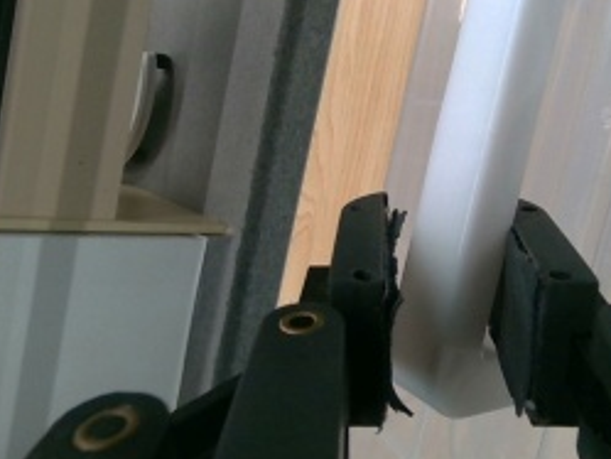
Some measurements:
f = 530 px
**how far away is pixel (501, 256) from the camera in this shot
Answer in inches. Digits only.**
3.6

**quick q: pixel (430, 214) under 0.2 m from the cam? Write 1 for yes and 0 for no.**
1

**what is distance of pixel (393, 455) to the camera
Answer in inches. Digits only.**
15.8

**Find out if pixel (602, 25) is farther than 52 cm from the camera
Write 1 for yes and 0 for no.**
0

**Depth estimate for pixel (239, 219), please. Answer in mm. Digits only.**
1551

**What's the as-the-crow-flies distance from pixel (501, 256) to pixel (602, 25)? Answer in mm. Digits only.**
276

